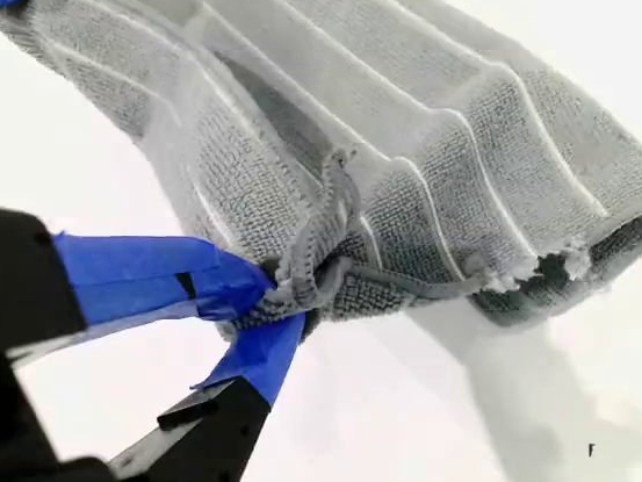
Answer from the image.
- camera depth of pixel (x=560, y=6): 7.7 inches
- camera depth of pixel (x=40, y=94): 17.6 inches
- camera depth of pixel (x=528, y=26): 8.0 inches
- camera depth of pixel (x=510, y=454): 8.2 inches
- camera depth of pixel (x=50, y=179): 17.4 inches
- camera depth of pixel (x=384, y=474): 9.4 inches
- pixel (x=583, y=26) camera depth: 7.5 inches
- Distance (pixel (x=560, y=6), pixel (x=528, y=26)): 0.5 inches
